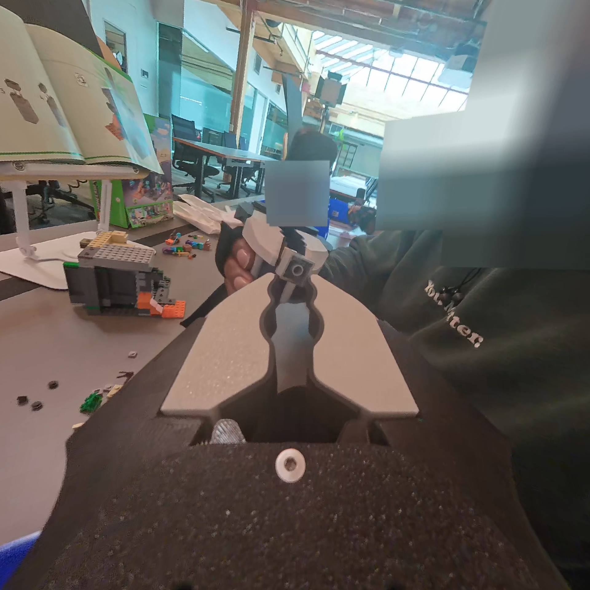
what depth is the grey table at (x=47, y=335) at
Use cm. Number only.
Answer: 31.8
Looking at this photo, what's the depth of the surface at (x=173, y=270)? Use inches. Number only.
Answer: 20.9
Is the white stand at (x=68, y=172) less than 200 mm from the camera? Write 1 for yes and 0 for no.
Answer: 0
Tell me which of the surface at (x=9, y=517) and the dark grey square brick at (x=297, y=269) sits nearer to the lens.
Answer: dark grey square brick at (x=297, y=269)
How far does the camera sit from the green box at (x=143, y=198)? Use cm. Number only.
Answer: 65.9
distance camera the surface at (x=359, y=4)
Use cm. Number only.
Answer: 389.9
